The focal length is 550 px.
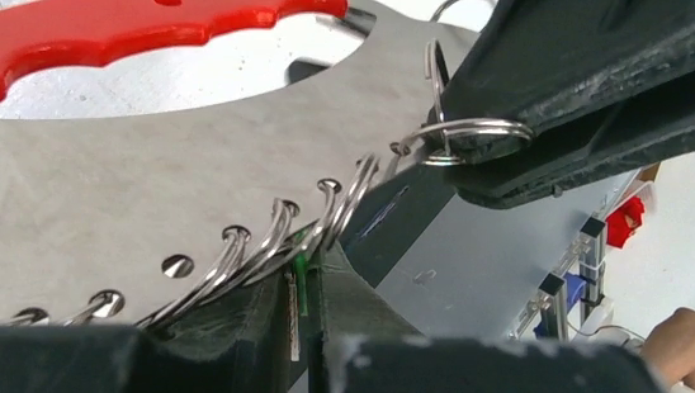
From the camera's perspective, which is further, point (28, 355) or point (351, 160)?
point (351, 160)

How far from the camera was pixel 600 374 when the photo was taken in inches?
1.29

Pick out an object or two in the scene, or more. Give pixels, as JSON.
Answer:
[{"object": "keyring", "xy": [169, 164]}, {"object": "red crescent band", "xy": [117, 24]}, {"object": "thin green-headed key", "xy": [301, 288]}]

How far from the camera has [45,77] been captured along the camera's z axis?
22.4 centimetres

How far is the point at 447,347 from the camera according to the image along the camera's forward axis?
0.033 meters

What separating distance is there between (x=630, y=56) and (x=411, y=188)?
0.376m

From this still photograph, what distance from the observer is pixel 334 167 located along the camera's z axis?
0.412ft

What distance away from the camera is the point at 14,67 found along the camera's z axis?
0.131 metres

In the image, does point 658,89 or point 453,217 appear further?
point 453,217

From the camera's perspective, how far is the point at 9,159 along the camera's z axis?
12.1 centimetres

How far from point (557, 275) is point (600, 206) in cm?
13.4

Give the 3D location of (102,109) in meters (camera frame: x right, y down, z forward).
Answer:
(-0.114, -0.040, 0.248)

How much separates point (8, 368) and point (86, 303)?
7.6 cm

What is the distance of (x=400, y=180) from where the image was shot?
0.448m

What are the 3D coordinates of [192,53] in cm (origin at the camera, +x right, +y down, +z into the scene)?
(-7.8, -7.2, 26.9)

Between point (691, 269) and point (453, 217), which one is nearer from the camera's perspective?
point (453, 217)

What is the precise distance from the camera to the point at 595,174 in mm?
106

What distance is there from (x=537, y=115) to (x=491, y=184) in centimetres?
1.8
